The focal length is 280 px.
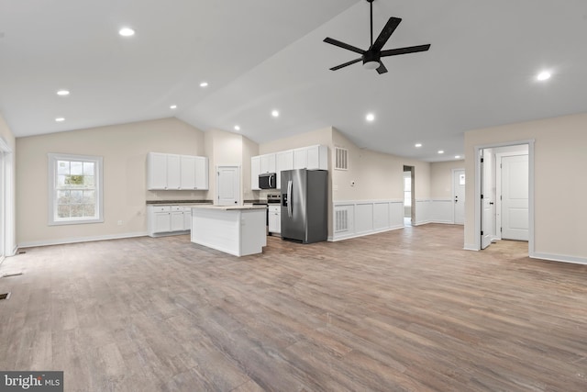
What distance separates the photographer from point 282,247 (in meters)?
6.00

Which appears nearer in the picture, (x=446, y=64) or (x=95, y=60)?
(x=95, y=60)

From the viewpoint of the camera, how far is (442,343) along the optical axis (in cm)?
212

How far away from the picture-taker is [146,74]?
4242 millimetres

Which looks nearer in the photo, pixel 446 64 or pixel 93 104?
pixel 446 64

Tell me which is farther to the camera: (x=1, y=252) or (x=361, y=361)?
(x=1, y=252)

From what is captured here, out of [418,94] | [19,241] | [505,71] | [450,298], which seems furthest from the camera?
[19,241]

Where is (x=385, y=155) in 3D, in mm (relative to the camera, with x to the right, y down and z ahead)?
(2929, -1282, 8945)

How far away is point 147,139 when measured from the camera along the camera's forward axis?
7918 mm

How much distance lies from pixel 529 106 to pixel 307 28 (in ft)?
12.5

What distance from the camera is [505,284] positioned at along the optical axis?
3533mm

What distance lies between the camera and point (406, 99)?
5.11 m

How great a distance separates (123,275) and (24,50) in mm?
2835

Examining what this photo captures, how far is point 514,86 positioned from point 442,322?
3.74 m

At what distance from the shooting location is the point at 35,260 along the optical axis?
16.3ft

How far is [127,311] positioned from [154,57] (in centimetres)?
312

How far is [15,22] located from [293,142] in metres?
5.92

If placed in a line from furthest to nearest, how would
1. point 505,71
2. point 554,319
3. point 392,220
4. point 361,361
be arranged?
point 392,220, point 505,71, point 554,319, point 361,361

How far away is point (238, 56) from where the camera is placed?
435 cm

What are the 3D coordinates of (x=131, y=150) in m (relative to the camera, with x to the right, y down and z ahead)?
(-4.40, -1.25, 7.65)

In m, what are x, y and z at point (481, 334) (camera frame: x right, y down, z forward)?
(1.51, 1.11, 2.27)

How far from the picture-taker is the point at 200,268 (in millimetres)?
4336

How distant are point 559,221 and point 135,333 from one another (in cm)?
630
